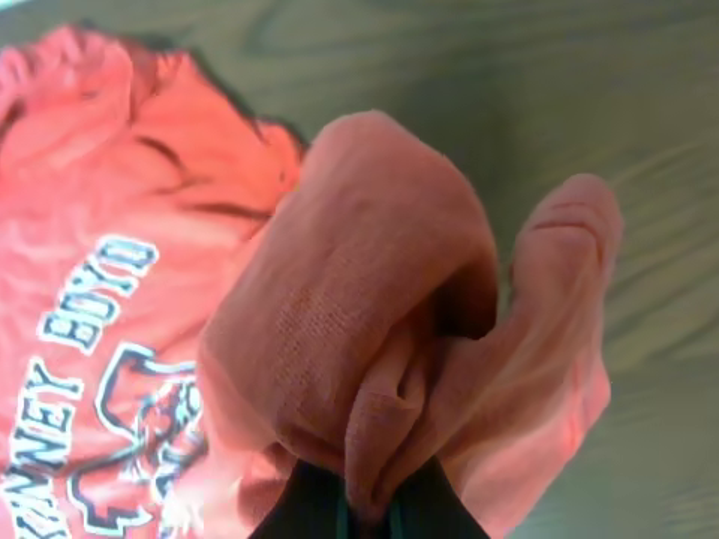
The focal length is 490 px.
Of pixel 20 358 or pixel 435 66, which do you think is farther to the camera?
pixel 20 358

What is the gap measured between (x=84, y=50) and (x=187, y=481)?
31.1cm

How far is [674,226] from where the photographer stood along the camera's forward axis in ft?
0.898

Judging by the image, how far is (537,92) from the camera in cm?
29.3

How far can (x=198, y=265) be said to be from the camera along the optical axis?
0.325 metres

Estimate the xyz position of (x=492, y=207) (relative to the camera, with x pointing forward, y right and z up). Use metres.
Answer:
(0.293, 0.080, 0.038)

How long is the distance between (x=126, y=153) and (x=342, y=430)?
1.069 feet

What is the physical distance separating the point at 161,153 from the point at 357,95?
0.141 meters

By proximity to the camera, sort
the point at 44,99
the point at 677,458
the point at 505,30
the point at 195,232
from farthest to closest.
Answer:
the point at 44,99 → the point at 195,232 → the point at 505,30 → the point at 677,458

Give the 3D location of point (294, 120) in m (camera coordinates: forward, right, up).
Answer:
(0.319, -0.043, 0.098)

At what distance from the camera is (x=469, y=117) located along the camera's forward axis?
0.981 feet

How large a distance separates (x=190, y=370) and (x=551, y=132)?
0.272m

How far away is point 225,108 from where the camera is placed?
32.9cm

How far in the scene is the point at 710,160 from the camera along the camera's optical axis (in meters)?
0.272

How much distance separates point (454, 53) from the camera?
303mm

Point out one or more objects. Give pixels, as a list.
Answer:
- shirt [372, 391]

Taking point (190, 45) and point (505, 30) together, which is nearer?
point (505, 30)

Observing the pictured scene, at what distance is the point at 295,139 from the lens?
31.8 centimetres
